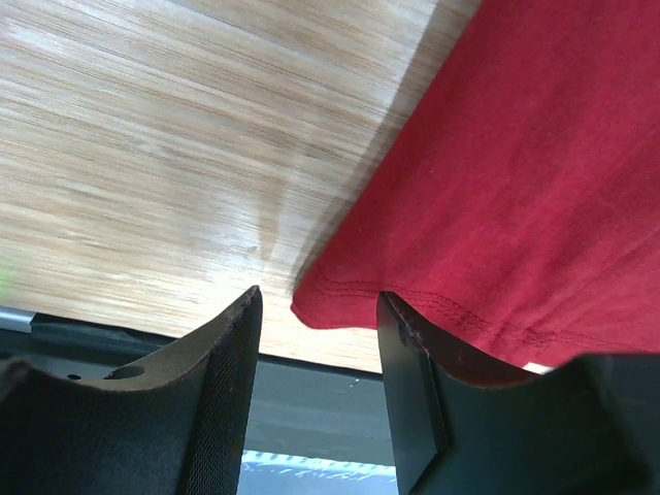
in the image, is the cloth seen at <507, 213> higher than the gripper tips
yes
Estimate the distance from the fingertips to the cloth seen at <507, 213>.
0.072 meters
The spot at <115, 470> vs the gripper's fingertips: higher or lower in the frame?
lower
